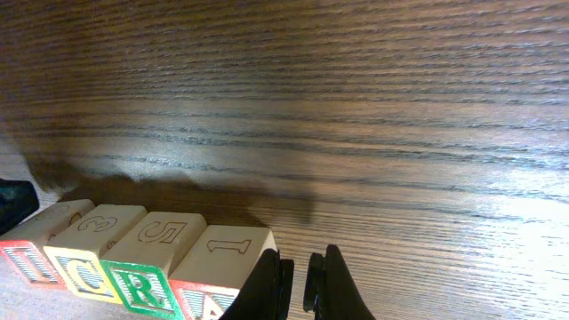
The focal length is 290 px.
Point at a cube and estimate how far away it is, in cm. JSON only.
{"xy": [22, 241], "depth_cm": 11.9}
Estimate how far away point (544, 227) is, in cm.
8.7
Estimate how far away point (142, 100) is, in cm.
10.7
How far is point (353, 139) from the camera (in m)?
0.091
